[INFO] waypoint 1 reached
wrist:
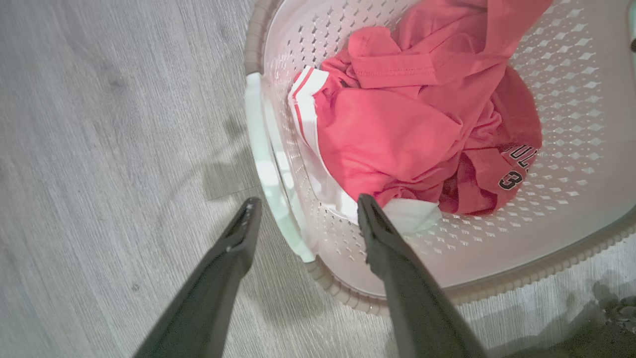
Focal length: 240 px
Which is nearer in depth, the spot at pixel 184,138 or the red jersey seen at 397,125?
The red jersey seen at 397,125

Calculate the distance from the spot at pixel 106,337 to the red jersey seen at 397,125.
464 mm

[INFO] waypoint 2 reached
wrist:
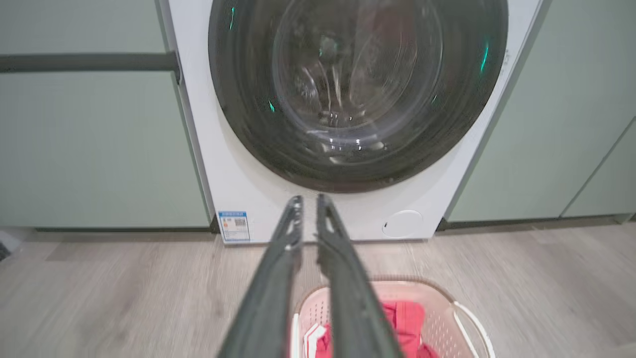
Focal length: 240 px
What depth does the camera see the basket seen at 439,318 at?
447 mm

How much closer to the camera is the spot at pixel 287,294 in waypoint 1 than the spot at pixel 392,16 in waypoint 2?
88 mm

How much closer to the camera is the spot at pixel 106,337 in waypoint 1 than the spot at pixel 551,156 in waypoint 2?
298 mm

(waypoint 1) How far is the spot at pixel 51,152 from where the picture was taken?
292 mm

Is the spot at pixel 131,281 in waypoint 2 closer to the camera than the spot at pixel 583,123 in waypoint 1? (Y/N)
N

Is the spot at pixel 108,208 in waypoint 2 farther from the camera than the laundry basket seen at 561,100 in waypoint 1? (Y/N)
Y

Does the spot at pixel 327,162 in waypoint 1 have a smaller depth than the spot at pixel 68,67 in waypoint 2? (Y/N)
Y

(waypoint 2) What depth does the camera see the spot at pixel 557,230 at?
836 mm

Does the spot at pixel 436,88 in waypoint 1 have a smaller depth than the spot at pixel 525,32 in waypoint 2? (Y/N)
Y

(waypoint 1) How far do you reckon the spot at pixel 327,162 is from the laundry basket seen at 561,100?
235 mm

